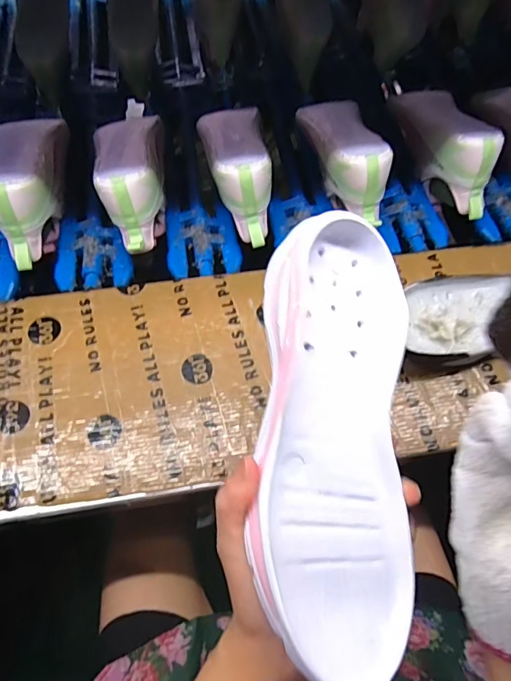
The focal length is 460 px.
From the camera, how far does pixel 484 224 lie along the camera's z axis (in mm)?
622

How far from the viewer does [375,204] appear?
0.555m

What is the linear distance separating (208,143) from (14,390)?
0.366 m

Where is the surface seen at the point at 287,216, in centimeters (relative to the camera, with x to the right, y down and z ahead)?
(4.3, -16.8, 61.8)

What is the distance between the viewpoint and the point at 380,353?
0.294 meters

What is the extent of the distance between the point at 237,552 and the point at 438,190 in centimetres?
57.7

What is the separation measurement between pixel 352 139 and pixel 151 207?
0.257 metres

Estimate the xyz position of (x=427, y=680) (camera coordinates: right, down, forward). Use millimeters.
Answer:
(154, 306, 411)

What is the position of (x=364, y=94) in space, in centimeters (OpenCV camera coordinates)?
(17.4, -39.5, 73.4)

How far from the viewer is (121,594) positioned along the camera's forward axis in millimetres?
533

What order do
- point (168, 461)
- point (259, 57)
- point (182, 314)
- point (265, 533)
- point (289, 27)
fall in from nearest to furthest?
1. point (265, 533)
2. point (168, 461)
3. point (182, 314)
4. point (289, 27)
5. point (259, 57)

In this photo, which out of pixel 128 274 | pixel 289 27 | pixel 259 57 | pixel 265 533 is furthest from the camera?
pixel 259 57

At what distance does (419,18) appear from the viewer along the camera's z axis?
714 millimetres

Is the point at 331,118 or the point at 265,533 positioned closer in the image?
the point at 265,533

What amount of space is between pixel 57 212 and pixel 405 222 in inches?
17.72

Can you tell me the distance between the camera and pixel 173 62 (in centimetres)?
75.5

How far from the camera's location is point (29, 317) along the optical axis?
0.489 meters

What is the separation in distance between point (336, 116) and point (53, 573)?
3.311 ft

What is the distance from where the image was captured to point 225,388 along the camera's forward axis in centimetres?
46.6

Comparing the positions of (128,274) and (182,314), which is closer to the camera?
(182,314)

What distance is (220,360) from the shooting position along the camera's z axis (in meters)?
0.479

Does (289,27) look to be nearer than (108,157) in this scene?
No

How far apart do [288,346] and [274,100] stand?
1.952 feet
